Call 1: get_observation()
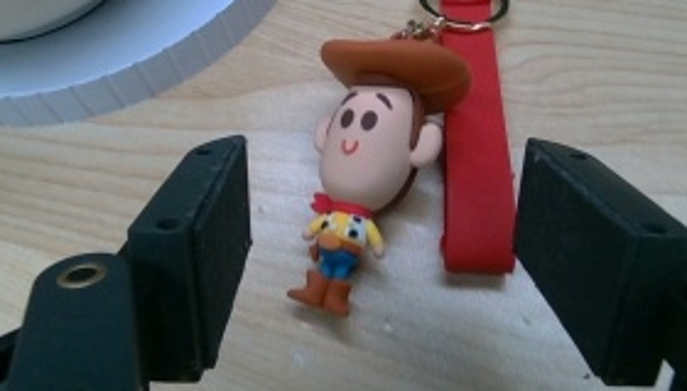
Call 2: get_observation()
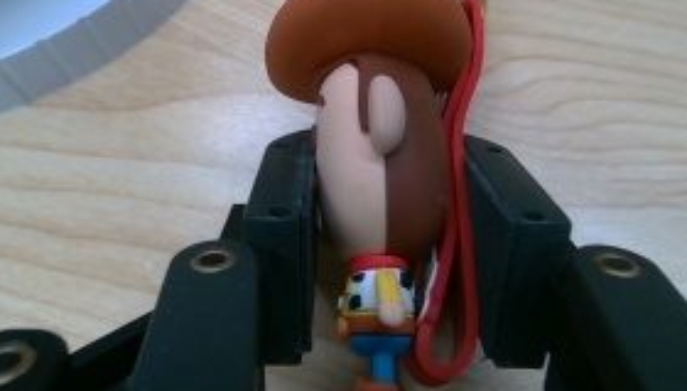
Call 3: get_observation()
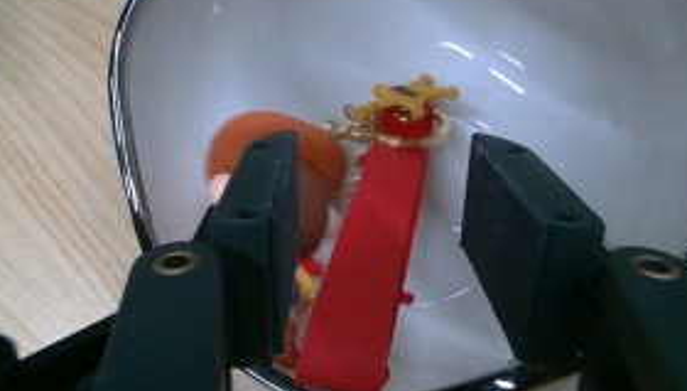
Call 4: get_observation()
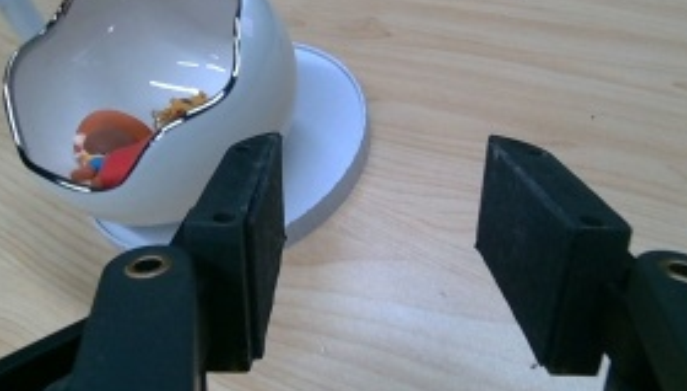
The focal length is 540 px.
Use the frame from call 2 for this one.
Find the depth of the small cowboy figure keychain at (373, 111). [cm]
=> Approximately 7.9cm.
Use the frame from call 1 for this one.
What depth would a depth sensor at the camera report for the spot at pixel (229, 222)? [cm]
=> It's roughly 8.7cm from the lens.
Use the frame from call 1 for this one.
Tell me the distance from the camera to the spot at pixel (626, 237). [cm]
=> Around 7.1cm.
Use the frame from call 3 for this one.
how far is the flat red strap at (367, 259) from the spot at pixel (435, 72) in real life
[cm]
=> I'd say 7.2cm.
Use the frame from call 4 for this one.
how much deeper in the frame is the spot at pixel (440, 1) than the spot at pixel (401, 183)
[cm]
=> The spot at pixel (440, 1) is 9.4cm farther back.
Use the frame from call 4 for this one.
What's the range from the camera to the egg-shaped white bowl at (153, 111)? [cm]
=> Around 29.3cm.
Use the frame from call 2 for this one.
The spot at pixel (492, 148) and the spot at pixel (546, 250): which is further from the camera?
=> The spot at pixel (492, 148), by depth.
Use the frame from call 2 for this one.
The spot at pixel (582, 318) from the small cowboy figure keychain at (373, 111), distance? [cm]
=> Roughly 3.9cm.
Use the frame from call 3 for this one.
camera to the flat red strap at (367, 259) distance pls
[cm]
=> The depth is 12.1cm.
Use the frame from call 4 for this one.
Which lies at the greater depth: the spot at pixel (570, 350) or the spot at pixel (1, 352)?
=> It's the spot at pixel (1, 352).
